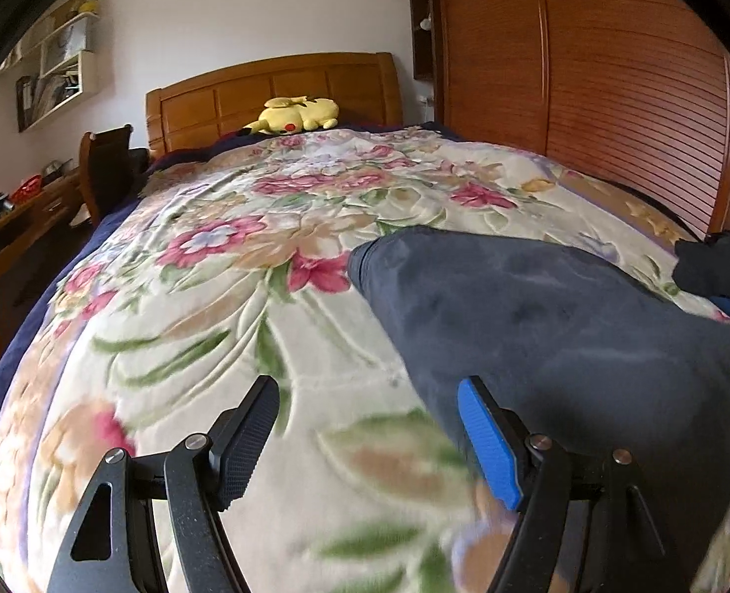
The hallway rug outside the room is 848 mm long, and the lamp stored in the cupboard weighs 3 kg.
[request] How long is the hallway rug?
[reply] The hallway rug is 848 mm long.
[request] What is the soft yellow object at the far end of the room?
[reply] A plush toy
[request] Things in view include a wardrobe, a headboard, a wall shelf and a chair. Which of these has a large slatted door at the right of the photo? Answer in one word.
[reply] Wardrobe
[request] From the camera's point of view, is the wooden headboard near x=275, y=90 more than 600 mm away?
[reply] Yep.
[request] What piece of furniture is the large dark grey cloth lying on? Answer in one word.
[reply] Bed
